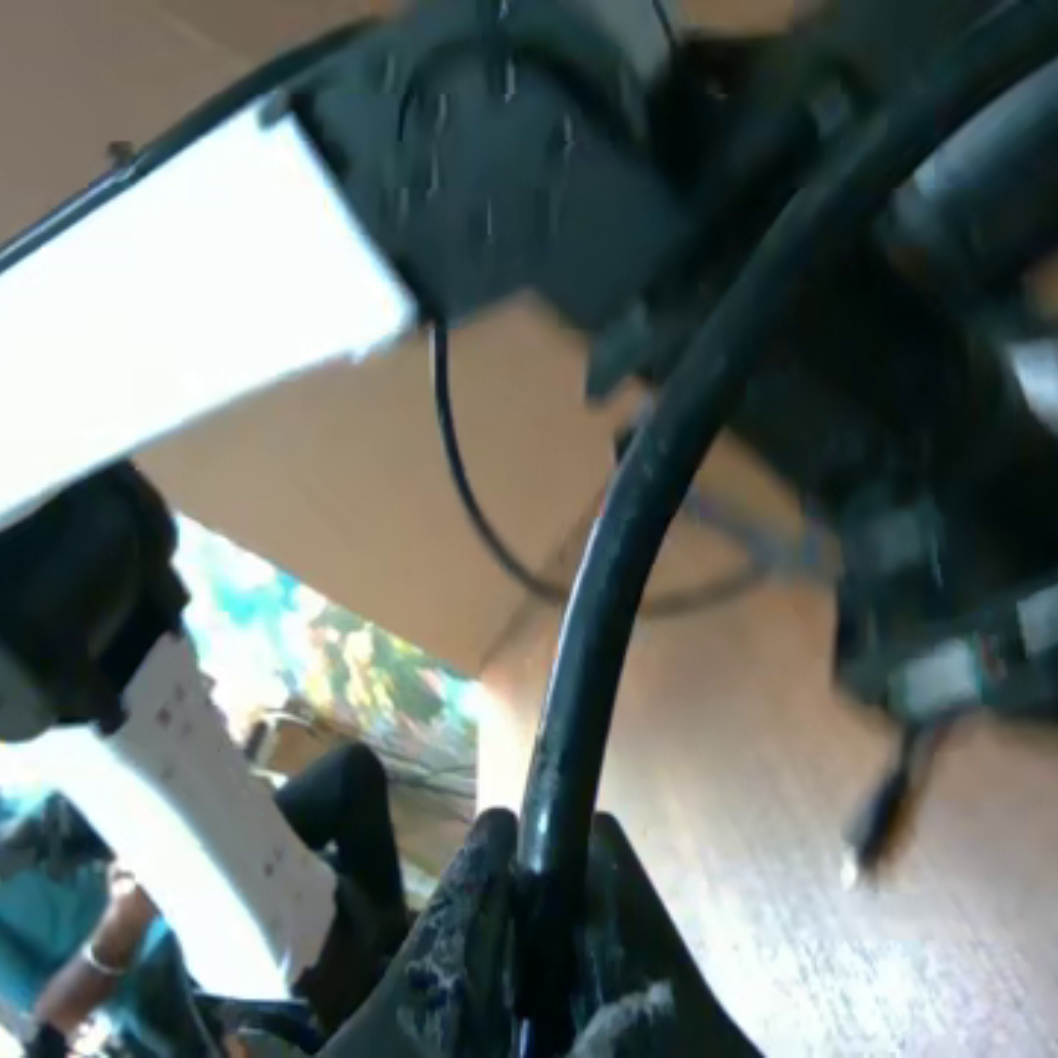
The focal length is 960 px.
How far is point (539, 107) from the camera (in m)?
0.164
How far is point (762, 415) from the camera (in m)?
0.211
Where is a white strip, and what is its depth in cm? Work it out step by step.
Position in the image: (216, 283)
Edge pixels: (43, 248), (163, 433)
Size in the image = √((163 − 43)² + (433 − 248)²) = 221 px
Actual size ≈ 4.8 cm
Depth = focal length × actual size ÷ size in the image = 960 × 4.8 ÷ 221 = 20.9 cm
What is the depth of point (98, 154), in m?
0.913
